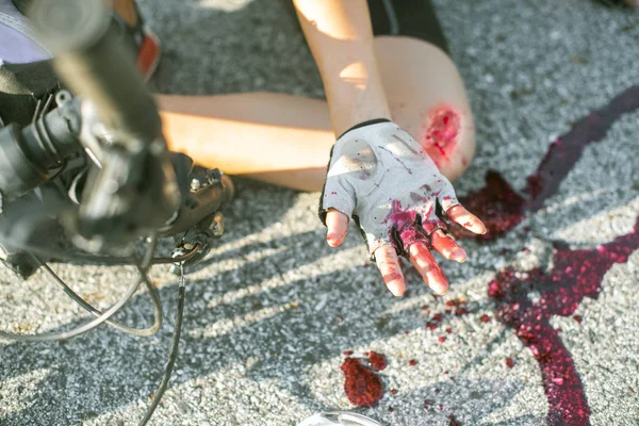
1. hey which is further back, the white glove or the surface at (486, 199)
surface at (486, 199)
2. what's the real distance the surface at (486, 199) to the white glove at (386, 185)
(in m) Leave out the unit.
0.167
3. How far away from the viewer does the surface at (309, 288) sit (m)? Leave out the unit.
0.817
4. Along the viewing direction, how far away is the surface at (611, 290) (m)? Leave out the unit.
0.804
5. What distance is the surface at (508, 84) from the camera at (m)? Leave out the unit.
0.945
